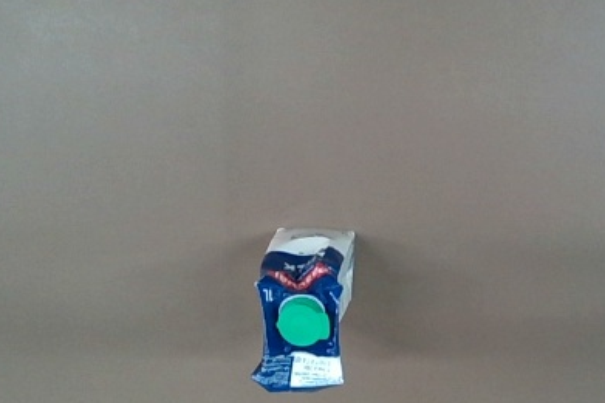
The green cap: how wide? Reply in plain English.

Close to 1.3 in.

Give me the range from the camera to the green cap. Reply in plain English.

15.6 in from the camera.

